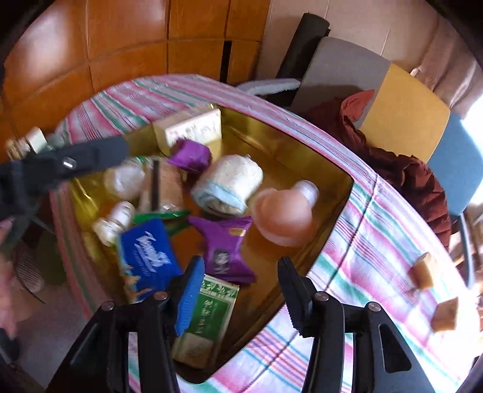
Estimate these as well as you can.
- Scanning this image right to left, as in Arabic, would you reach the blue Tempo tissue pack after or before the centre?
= after
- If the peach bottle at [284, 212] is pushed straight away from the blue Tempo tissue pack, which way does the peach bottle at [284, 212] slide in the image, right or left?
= right
